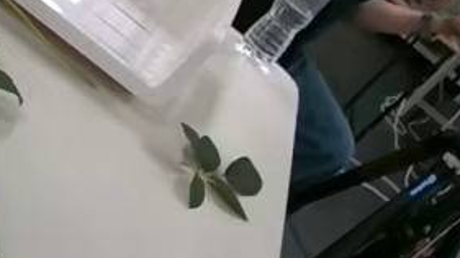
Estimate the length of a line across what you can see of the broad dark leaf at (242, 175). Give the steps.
Actual span ≈ 4.5 cm
Endpoints: (233, 161), (255, 194)
Span in the image = √((255 − 233)² + (194 − 161)²) = 40 px
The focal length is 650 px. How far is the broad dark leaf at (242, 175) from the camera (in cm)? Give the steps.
Distance = focal length × actual span / span in the image = 650 × 4.5 / 40 = 73.1 cm
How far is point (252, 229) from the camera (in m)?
0.669
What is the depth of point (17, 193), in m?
0.499
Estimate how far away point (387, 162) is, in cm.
139.8
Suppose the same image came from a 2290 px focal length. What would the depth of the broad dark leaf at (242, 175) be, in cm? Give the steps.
Distance = focal length × actual span / span in the image = 2290 × 4.5 / 40 = 257.6 cm
